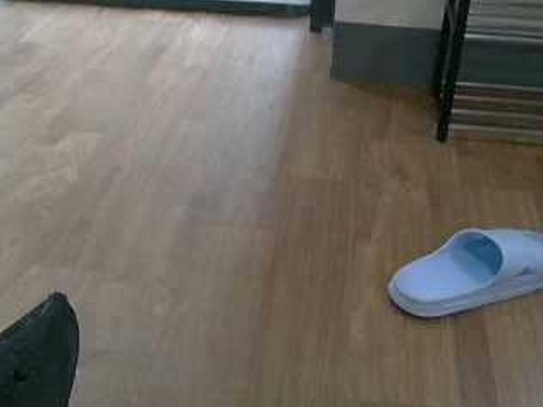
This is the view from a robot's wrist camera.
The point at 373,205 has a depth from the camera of 98.8cm.
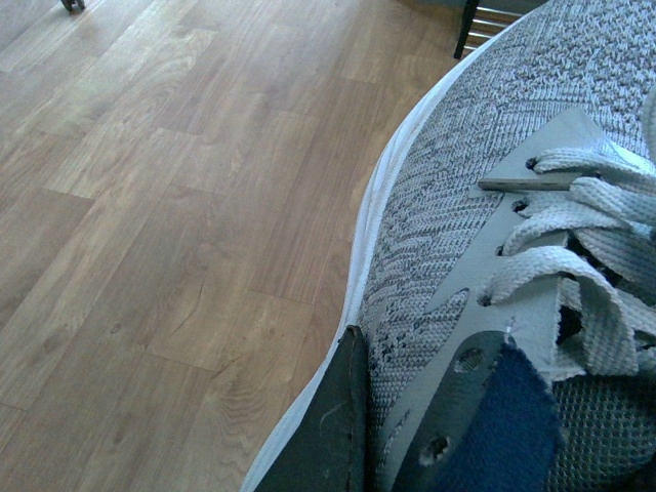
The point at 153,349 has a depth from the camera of 58.9cm.
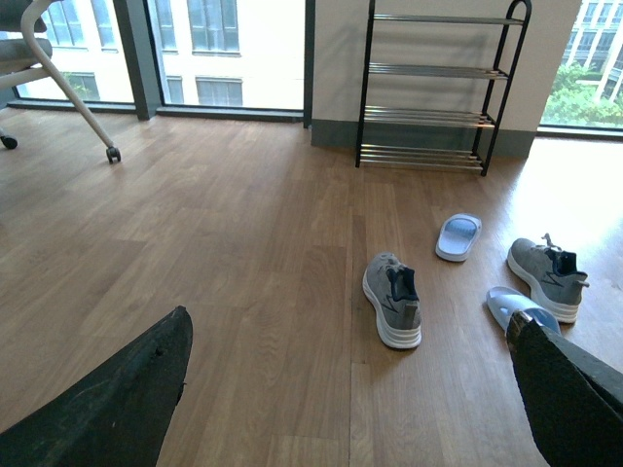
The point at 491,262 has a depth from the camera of 97.7cm.
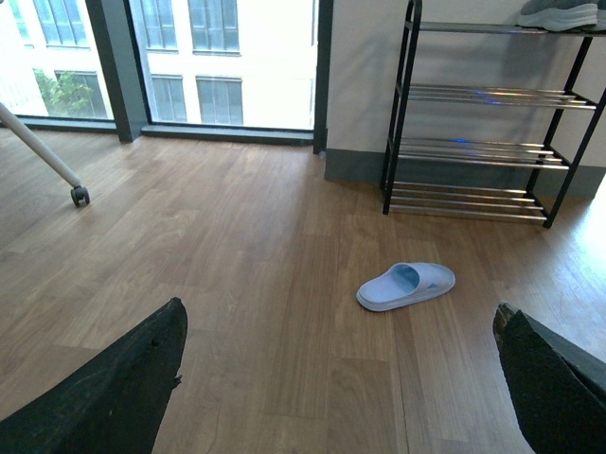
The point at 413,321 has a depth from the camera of 77.9cm.
